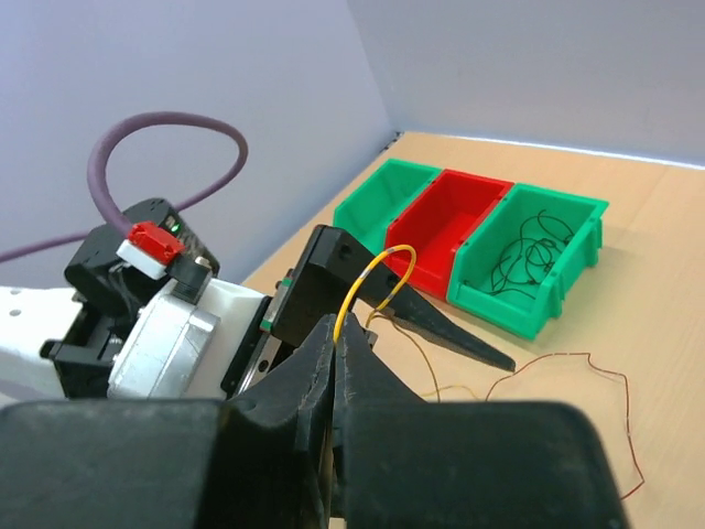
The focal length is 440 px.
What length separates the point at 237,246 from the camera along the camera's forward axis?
2.697 feet

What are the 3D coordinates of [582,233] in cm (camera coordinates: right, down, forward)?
(25.4, -3.8, 48.3)

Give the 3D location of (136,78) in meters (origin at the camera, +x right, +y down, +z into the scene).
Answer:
(-0.319, -0.276, 0.629)

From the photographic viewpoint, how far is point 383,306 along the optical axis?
0.227m

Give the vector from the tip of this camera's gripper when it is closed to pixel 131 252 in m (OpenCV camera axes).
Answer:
(-0.081, -0.025, 0.017)

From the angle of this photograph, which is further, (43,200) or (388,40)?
(388,40)

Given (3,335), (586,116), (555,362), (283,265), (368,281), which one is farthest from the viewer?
(283,265)

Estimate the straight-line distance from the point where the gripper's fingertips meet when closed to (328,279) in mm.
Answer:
75

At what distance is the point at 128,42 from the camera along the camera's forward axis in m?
0.610

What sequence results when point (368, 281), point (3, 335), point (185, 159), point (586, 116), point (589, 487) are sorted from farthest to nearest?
1. point (185, 159)
2. point (586, 116)
3. point (3, 335)
4. point (368, 281)
5. point (589, 487)

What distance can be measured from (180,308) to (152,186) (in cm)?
60.5

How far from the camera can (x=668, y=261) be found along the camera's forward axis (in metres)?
0.508

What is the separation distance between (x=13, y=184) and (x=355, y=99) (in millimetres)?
605

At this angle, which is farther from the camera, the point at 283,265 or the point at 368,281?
the point at 283,265

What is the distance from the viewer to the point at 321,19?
0.790 m

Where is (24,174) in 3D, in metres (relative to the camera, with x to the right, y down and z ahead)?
(-0.445, -0.125, 0.581)

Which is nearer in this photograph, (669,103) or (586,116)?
(669,103)

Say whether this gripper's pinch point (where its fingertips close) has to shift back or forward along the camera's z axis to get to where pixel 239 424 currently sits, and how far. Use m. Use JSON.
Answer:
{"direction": "back", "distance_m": 0.112}

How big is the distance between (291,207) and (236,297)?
687 mm

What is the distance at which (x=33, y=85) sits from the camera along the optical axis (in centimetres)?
55.9

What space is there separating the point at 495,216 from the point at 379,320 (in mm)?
208

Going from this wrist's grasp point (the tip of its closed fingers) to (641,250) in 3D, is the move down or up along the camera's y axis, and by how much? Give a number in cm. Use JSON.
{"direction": "up", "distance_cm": 4.0}

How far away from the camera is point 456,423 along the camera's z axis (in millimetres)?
33

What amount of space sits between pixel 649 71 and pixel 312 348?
2.137ft

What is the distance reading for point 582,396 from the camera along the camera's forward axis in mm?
443

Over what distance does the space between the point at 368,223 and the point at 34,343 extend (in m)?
0.531

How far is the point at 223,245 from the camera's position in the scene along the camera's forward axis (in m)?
0.803
